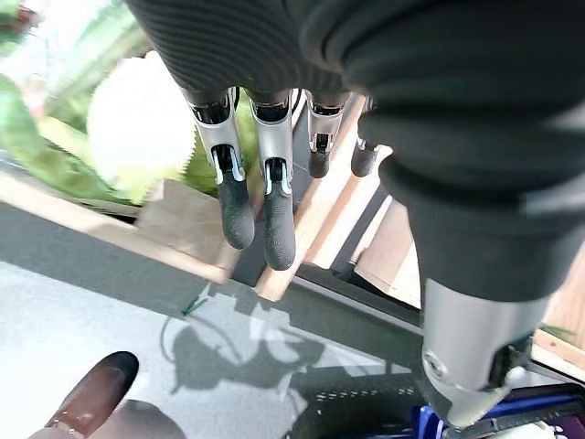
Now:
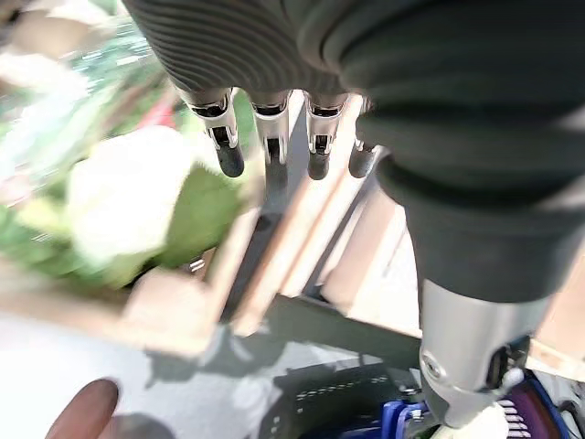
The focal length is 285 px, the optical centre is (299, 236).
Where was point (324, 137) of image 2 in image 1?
on the gripper
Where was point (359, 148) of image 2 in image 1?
on the gripper
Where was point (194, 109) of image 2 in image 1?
on the gripper
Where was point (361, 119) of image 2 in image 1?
on the gripper
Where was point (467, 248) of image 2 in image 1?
on the gripper
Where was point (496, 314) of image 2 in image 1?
on the gripper
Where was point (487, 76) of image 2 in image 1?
on the gripper
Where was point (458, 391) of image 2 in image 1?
on the gripper
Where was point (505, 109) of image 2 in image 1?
on the gripper
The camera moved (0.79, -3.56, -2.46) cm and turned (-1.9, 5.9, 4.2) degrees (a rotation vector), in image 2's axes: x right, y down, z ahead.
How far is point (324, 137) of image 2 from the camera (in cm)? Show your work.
Same point in image 1: it moves with the camera, so can't triangulate
Estimated depth ≈ 14.4 cm
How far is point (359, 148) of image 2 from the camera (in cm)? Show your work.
Same point in image 1: it moves with the camera, so can't triangulate
Estimated depth ≈ 14.4 cm
